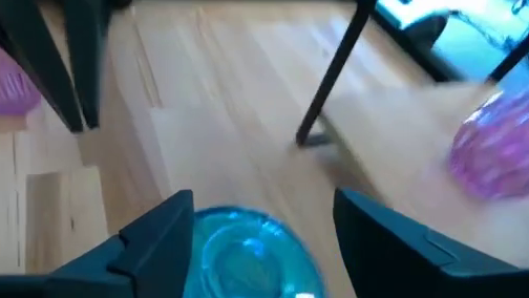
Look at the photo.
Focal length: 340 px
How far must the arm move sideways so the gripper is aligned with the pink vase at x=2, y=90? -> Estimate: 0.173m to the left.
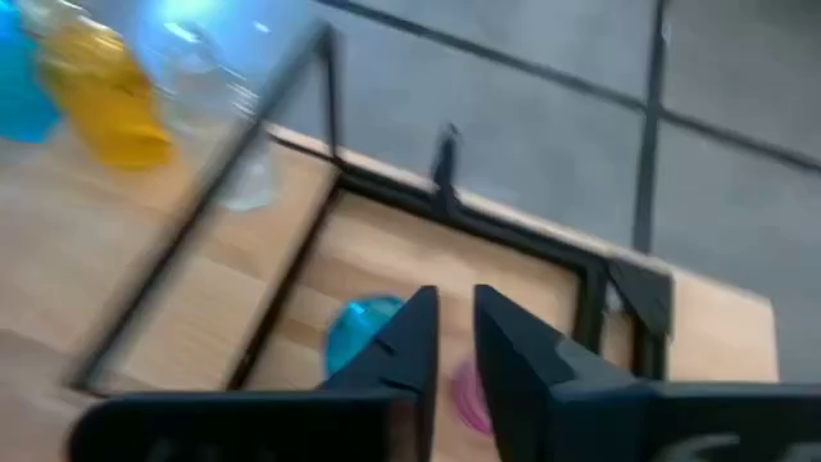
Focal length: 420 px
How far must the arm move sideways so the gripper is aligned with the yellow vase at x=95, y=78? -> Estimate: 0.209m to the left.
